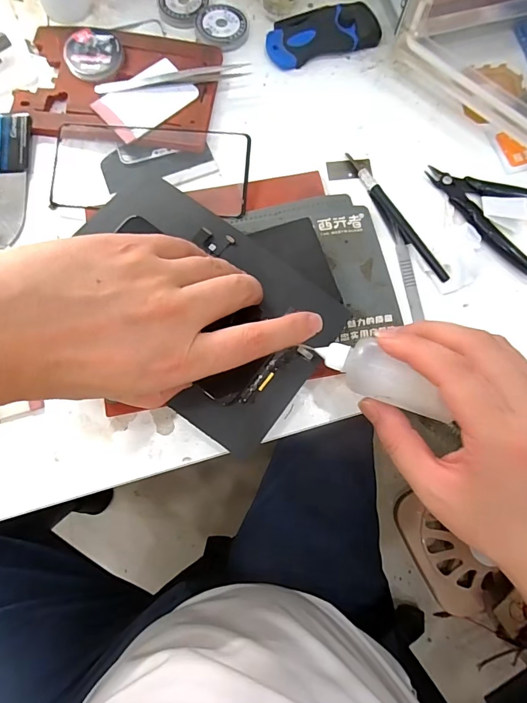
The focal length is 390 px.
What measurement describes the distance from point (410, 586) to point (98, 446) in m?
0.94

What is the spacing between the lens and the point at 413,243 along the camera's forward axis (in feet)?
1.03

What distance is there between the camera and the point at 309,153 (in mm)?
337

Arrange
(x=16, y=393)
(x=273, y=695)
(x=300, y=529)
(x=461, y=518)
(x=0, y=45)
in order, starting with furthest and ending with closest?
1. (x=300, y=529)
2. (x=0, y=45)
3. (x=273, y=695)
4. (x=461, y=518)
5. (x=16, y=393)

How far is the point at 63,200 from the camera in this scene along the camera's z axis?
318 millimetres

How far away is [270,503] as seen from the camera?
1.684ft

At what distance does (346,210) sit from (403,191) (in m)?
0.06

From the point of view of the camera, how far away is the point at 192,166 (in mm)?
328

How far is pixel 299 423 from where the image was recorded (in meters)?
0.29

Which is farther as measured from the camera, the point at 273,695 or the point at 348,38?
the point at 348,38

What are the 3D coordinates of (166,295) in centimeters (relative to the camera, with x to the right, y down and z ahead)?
(-4.4, -2.6, 17.9)

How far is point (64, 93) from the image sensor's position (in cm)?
33.4

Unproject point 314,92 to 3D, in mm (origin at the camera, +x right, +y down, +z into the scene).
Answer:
(46, -234, 352)

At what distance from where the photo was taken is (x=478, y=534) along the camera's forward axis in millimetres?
199

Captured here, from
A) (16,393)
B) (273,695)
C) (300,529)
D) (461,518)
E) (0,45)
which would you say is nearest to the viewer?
(16,393)

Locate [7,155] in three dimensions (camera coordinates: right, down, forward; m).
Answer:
(-0.213, -0.163, 0.325)

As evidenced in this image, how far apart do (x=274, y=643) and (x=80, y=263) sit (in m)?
0.32

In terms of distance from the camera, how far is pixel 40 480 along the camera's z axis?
10.89 inches

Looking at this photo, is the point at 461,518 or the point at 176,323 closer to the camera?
the point at 176,323

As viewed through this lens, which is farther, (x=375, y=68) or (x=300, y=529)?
(x=300, y=529)

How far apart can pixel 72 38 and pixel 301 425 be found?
377mm

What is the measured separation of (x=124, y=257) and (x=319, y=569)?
0.44 meters

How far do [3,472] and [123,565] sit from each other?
2.559 feet
